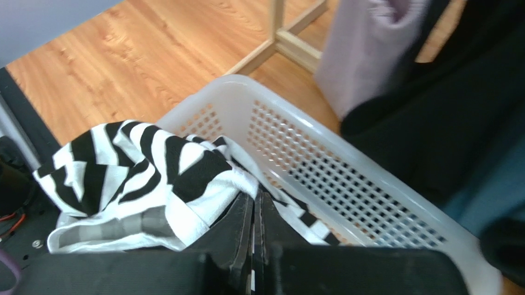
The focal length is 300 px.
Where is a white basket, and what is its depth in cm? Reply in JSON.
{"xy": [375, 212], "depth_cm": 33.0}
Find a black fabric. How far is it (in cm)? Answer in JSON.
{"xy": [515, 241], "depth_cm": 18.8}
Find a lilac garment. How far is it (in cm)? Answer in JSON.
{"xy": [377, 24], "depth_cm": 16.1}
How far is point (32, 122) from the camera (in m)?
0.464
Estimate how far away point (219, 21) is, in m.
0.543
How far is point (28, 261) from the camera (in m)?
0.363
